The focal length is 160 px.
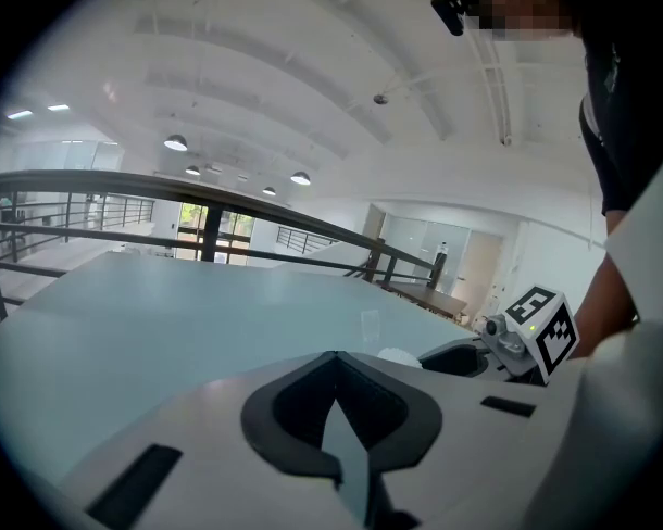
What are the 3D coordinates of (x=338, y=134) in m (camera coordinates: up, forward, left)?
(3.213, 3.417, -0.161)

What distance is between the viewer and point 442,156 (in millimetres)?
2459

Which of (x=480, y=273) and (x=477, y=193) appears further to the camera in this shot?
(x=480, y=273)

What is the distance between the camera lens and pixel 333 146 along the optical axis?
3863 millimetres

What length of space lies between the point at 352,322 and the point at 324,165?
557.0 cm

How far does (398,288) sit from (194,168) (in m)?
6.422

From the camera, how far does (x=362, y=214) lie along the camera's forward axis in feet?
13.702

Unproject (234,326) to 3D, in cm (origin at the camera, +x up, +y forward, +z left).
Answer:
(-11.0, 26.2, 17.7)

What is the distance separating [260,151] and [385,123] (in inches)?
142.68

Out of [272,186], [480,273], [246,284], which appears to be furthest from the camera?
[272,186]

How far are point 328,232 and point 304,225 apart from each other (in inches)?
6.44

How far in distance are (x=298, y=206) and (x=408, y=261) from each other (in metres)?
5.500

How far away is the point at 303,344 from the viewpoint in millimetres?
275

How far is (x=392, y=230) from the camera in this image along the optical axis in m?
4.962

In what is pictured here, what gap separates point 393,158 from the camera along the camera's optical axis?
10.722ft

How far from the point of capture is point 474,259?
329.5cm

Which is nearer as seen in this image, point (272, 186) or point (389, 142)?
point (389, 142)

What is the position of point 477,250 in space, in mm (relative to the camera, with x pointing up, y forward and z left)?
(392, 3243, -3607)

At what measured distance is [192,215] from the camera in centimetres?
433.3

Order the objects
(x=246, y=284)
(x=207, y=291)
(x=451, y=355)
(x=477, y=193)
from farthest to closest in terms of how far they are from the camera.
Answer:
(x=477, y=193) > (x=246, y=284) > (x=207, y=291) > (x=451, y=355)

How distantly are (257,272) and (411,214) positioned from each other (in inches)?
183.67

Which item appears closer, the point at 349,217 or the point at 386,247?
the point at 386,247

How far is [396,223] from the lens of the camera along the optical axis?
16.035ft
